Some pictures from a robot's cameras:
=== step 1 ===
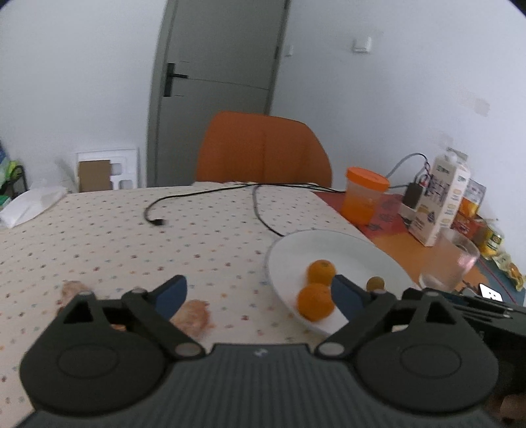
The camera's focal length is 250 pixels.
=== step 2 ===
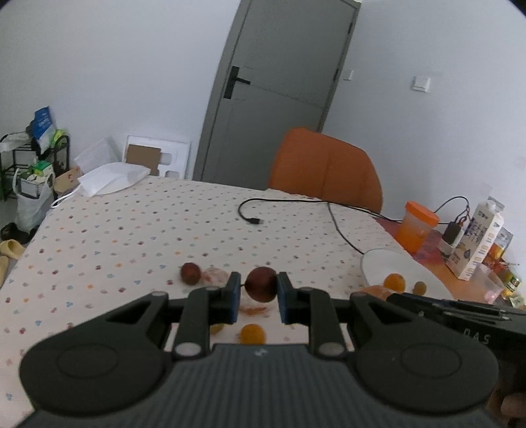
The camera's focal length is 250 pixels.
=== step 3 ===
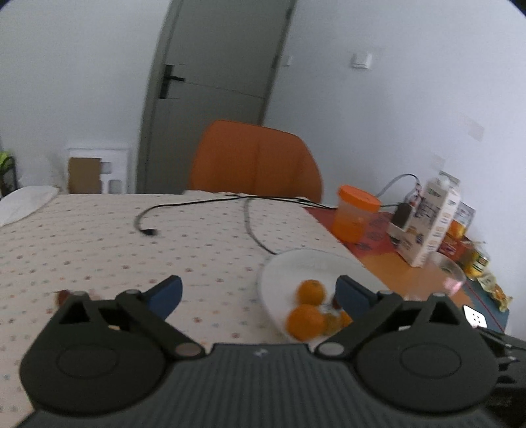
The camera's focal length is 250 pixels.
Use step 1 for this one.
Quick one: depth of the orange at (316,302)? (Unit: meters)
0.231 metres
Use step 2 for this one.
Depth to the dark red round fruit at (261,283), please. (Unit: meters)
0.141 metres
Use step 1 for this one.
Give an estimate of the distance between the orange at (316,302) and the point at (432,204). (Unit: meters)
0.409 metres
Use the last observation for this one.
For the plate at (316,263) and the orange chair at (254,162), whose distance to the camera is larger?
the orange chair
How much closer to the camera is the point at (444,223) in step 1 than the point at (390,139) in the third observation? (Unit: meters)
0.422 metres
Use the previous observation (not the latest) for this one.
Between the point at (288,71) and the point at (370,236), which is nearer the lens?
the point at (370,236)
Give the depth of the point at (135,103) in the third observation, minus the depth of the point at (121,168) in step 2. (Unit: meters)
0.898 metres
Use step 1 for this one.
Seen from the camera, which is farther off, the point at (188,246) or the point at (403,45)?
the point at (403,45)
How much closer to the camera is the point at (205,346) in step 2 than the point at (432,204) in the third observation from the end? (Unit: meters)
0.383 metres
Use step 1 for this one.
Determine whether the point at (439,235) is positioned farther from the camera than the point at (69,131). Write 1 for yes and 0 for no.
0
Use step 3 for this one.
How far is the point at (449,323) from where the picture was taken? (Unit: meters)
0.066 metres
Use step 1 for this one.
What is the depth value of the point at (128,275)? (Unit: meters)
0.261 metres
